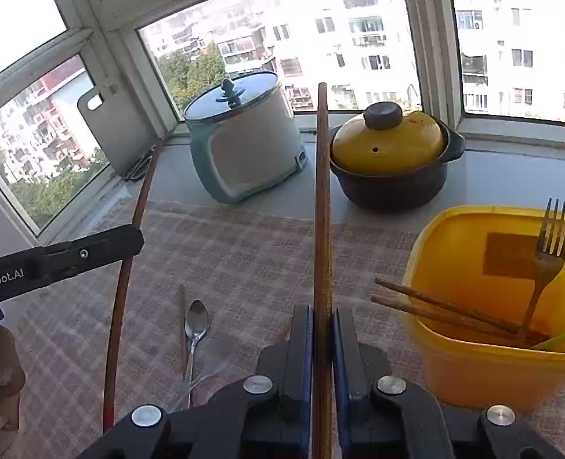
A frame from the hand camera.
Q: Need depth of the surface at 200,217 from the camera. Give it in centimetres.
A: 58.3 cm
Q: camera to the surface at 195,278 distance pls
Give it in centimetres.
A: 48.5 cm
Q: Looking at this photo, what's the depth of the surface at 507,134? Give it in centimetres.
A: 46.7 cm
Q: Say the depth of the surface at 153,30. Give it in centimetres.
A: 71.4 cm
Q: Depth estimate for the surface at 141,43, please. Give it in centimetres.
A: 74.4 cm
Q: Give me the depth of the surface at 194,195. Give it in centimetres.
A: 64.8 cm
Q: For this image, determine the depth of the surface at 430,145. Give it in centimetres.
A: 39.5 cm
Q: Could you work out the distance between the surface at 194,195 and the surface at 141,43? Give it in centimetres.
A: 44.4 cm
